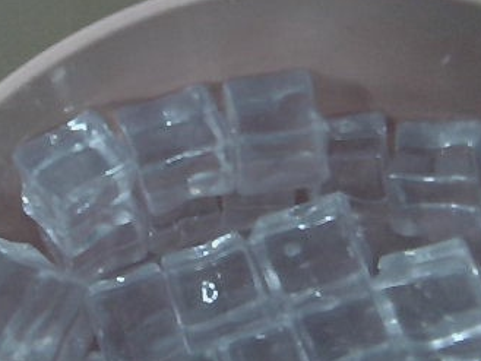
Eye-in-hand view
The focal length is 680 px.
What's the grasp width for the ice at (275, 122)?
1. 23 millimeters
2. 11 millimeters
1. 23 millimeters
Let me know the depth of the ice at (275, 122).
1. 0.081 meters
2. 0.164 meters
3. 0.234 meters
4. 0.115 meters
2. 0.164 meters
